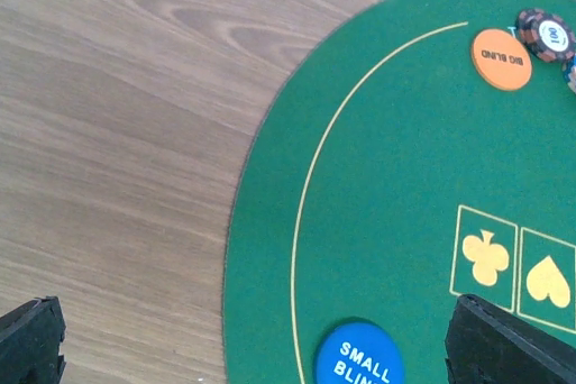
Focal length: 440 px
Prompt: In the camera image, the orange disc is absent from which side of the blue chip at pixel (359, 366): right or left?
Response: left

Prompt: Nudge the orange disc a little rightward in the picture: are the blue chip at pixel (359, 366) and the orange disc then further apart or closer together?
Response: further apart

